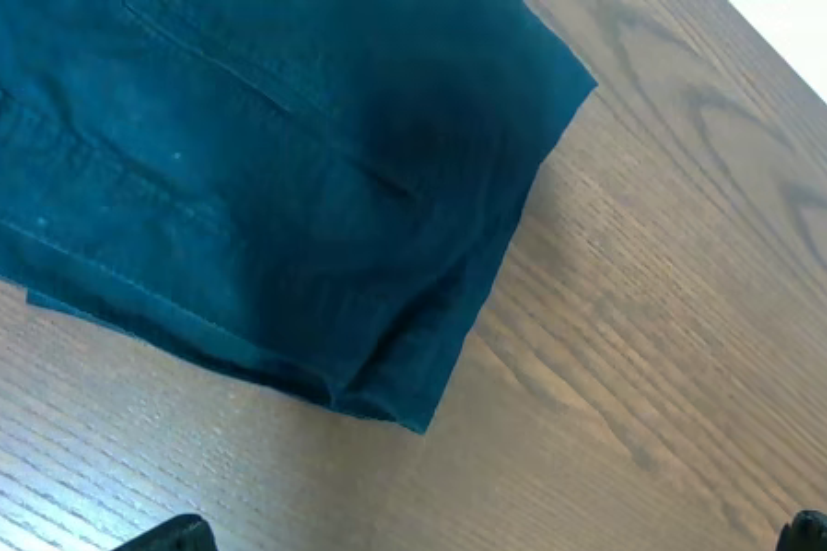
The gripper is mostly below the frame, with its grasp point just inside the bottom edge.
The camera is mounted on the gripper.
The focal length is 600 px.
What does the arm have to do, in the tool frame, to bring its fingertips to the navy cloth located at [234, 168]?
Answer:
It's 11.2 cm left, 2.4 cm up and 18.4 cm forward.
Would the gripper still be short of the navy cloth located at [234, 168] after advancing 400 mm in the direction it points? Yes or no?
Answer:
No
